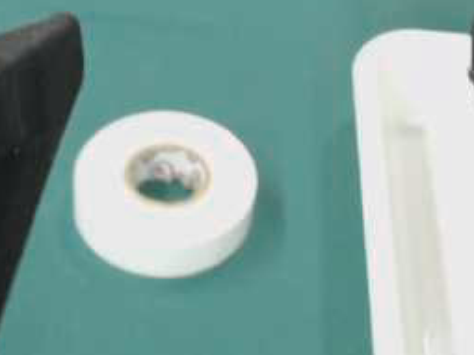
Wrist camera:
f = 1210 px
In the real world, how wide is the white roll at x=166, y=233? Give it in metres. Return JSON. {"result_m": 0.073}
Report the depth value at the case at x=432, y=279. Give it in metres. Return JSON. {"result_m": 0.484}
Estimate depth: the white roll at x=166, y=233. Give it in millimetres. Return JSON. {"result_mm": 467}
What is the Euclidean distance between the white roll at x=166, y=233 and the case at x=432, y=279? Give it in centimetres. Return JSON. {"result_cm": 10.8}
